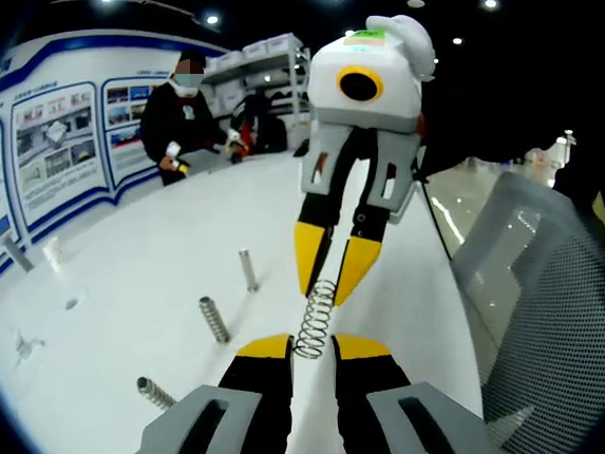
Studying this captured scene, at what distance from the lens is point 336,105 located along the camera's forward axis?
13.0 cm

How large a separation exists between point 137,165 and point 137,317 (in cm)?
223.6

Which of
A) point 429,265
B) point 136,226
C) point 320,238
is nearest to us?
point 320,238

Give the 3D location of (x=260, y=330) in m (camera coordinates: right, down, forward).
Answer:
(-0.045, 0.110, 0.216)

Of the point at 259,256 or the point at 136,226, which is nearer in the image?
the point at 259,256

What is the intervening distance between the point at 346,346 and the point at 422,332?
151mm

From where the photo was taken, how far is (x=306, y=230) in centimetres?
14.4

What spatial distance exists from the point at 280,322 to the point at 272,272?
3.68 inches

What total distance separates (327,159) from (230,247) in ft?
0.938

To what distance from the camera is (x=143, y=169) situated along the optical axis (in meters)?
1.836

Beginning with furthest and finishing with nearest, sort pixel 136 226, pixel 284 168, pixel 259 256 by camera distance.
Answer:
pixel 284 168, pixel 136 226, pixel 259 256

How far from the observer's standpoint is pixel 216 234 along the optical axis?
43.6 centimetres

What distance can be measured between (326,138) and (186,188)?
938 millimetres

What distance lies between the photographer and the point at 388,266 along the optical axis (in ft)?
0.962

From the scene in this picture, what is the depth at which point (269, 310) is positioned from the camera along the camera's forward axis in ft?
0.797

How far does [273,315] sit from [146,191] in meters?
2.384

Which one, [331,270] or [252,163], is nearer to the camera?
[331,270]

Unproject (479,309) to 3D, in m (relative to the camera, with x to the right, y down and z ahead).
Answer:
(0.227, 0.106, 0.205)

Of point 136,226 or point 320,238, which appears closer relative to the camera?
point 320,238

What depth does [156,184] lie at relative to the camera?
2043 mm

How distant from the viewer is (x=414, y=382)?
13.8 centimetres

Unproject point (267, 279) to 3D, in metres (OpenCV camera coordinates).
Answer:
(-0.047, 0.071, 0.296)

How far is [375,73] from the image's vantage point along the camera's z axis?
0.097 meters
